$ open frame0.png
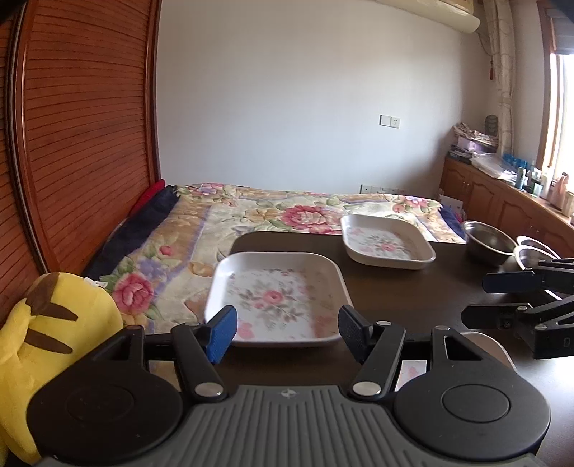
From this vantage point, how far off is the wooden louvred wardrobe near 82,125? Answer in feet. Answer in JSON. {"answer_ft": 1.7}
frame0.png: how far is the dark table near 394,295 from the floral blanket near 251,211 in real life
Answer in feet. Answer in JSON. {"answer_ft": 3.0}
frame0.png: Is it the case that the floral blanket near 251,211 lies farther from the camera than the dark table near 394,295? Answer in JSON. {"answer": true}
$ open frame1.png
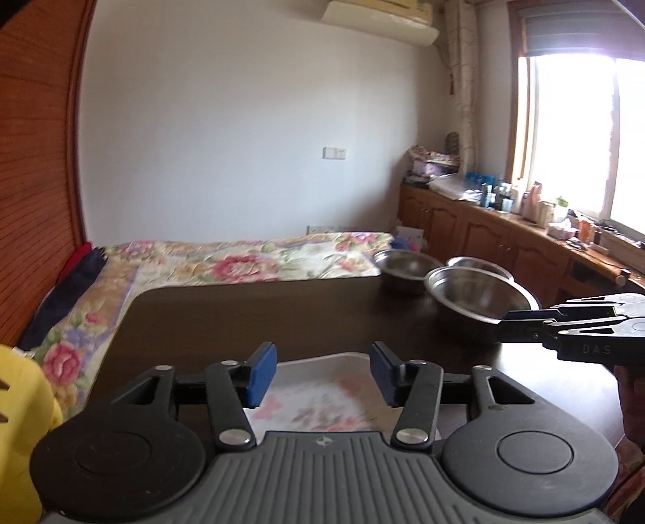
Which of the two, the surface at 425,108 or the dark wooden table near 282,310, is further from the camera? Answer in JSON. {"answer": "surface at 425,108"}
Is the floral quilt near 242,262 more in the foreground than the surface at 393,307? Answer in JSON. {"answer": false}
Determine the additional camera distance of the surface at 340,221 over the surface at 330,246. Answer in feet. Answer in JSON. {"answer_ft": 2.9}
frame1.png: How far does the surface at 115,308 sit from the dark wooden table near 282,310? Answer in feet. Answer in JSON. {"answer_ft": 2.2}
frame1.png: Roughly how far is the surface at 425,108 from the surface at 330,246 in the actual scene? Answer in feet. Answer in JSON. {"answer_ft": 5.3}
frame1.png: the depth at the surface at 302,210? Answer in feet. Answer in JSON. {"answer_ft": 7.2}
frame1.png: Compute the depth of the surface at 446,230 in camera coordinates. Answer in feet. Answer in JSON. {"answer_ft": 6.2}
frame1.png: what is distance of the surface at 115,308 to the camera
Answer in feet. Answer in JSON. {"answer_ft": 2.5}
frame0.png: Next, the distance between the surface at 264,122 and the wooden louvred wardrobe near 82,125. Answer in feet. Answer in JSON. {"answer_ft": 5.0}
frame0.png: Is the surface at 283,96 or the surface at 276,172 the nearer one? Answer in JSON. {"answer": "surface at 283,96"}
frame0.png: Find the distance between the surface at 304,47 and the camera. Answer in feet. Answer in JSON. {"answer_ft": 5.1}
